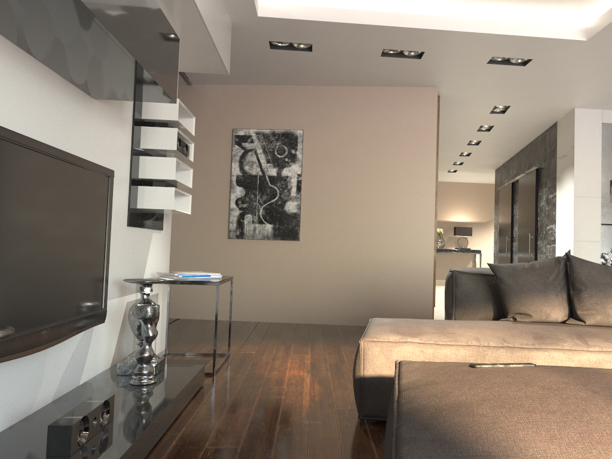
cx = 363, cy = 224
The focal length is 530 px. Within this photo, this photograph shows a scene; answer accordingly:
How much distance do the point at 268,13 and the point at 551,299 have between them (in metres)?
2.86

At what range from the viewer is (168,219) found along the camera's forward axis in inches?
153

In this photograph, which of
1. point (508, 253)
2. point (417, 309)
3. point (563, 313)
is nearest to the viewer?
point (563, 313)

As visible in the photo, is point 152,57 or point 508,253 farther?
point 508,253

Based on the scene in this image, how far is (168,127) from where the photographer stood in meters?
3.27

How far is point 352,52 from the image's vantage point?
459cm

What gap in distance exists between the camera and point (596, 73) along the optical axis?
16.2 ft

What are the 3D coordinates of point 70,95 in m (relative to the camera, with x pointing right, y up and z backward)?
(-1.26, 0.55, -2.26)

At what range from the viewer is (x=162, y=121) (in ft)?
10.6

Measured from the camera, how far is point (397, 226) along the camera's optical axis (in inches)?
214

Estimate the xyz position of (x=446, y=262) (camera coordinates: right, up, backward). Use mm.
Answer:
(1996, -925, -12662)

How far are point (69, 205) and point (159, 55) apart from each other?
0.73 meters

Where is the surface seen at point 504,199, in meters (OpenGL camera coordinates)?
(2.57, 0.45, -9.63)

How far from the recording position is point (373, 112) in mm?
5516

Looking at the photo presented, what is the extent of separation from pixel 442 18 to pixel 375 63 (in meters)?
0.94

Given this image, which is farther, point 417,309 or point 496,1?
point 417,309

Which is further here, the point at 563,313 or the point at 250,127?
the point at 250,127

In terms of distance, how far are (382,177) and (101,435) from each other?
13.1ft

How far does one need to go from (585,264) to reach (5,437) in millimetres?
2660

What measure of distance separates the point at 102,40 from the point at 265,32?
103 inches

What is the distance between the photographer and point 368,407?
2326 millimetres

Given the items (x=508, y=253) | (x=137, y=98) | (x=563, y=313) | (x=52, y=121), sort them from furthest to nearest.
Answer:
(x=508, y=253) > (x=563, y=313) > (x=137, y=98) > (x=52, y=121)

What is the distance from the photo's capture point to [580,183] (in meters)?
6.06
